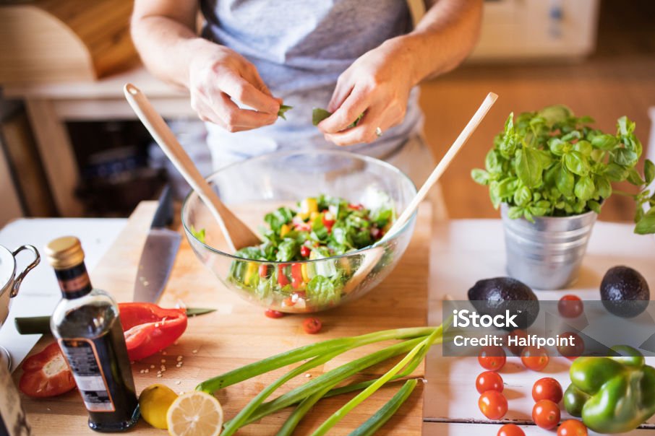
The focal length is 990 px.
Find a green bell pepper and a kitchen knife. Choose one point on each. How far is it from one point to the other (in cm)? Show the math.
Green bell pepper: pixel (614, 391), depth ≈ 85.4 cm
Kitchen knife: pixel (157, 253), depth ≈ 114.8 cm
Gap in the image plane ≈ 47.3 cm
Depth gap = 114.8 − 85.4 = 29.4 cm
Distance = √(gap in the image plane² + depth gap²) = √(47.3² + 29.4²) = 55.7 cm
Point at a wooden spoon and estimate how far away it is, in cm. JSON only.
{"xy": [423, 191], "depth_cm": 98.0}
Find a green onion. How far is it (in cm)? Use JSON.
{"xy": [306, 353], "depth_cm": 94.3}
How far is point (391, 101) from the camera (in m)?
1.018
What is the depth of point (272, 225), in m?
1.093
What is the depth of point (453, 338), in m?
1.004
